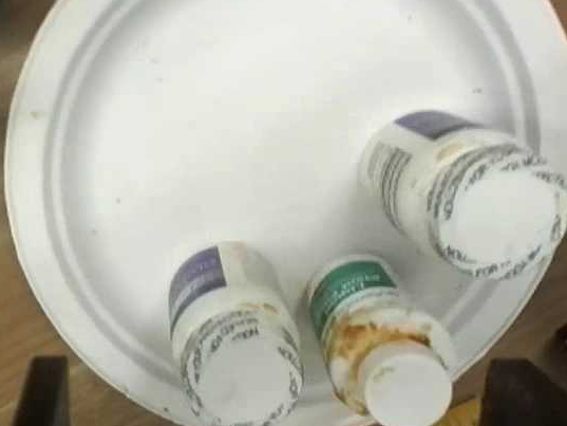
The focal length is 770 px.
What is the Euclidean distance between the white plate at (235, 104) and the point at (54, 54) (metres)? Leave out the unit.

0.074

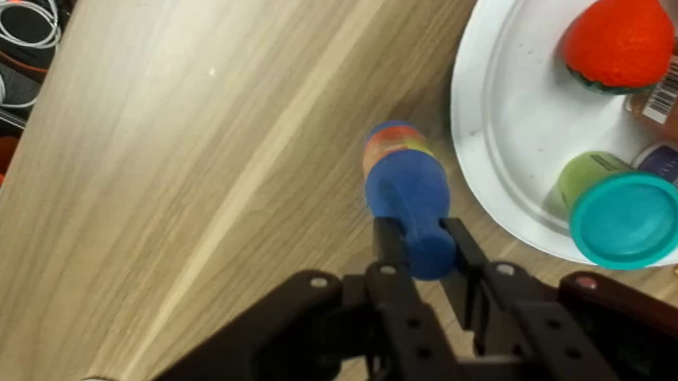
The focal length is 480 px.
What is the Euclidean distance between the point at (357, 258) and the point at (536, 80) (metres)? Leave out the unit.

0.148

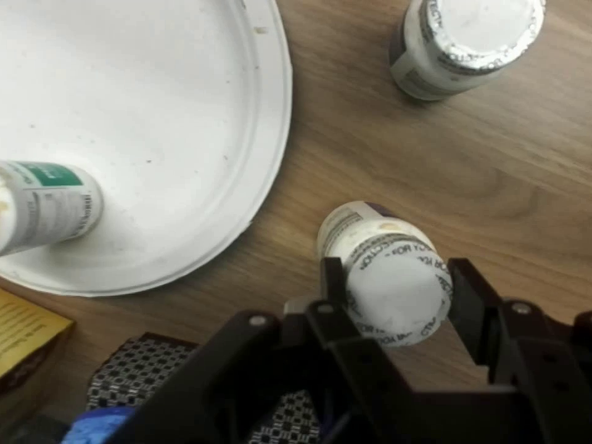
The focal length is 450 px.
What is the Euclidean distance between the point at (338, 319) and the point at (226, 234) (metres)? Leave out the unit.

0.130

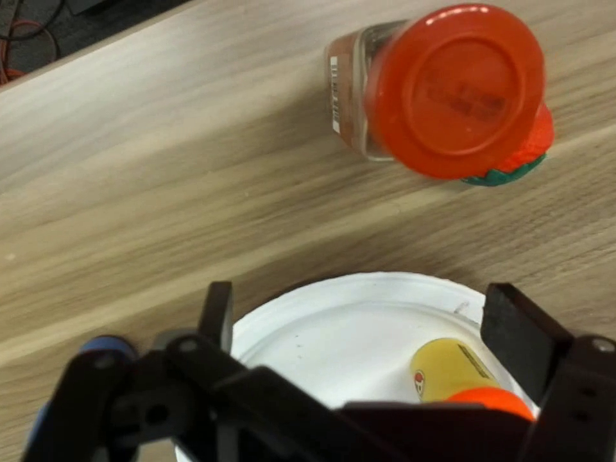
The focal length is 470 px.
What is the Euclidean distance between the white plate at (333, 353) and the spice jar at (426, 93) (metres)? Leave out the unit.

0.183

